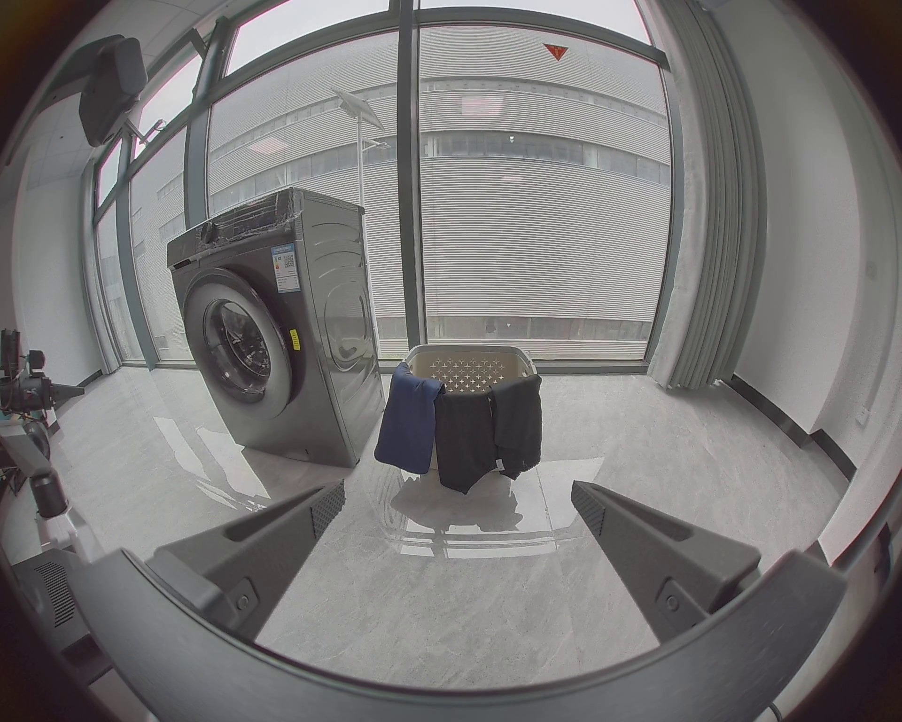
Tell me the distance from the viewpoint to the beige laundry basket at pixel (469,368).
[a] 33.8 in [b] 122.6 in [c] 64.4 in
a
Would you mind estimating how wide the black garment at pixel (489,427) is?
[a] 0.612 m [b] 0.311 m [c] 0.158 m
c
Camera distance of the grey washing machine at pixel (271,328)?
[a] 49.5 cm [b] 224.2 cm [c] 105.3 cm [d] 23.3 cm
a
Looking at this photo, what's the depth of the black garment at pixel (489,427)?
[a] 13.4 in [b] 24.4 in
b
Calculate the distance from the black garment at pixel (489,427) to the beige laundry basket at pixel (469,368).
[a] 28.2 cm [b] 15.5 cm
a
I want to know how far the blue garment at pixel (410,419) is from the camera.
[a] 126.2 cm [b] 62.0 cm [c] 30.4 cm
b
